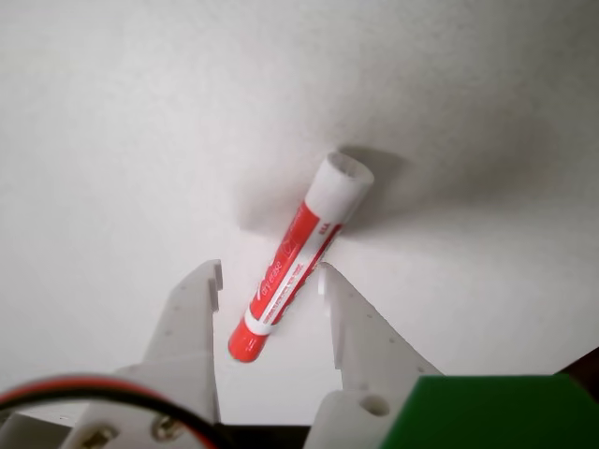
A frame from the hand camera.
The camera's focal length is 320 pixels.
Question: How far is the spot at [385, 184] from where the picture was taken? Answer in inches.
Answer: ~5.1 in

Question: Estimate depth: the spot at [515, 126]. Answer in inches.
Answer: ~4.5 in

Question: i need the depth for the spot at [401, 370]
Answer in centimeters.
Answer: ~7.9 cm

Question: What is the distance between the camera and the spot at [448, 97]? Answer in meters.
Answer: ~0.109 m

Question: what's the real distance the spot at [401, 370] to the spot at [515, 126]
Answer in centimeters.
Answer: ~9.5 cm

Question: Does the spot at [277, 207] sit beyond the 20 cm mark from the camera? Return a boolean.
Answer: False

